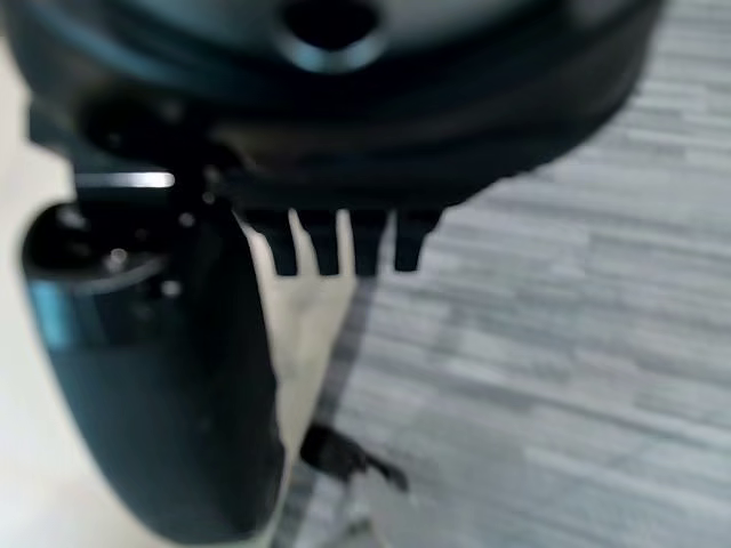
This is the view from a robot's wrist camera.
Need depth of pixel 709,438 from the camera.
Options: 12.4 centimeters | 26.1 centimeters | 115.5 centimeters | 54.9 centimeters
54.9 centimeters
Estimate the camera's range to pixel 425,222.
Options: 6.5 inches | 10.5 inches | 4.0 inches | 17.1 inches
4.0 inches
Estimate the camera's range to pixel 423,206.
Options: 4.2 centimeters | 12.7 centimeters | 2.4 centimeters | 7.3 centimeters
7.3 centimeters
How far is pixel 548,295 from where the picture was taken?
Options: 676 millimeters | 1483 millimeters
676 millimeters
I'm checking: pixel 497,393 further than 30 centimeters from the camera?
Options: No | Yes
Yes
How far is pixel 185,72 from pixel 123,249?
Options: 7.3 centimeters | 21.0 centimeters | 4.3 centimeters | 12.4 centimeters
4.3 centimeters
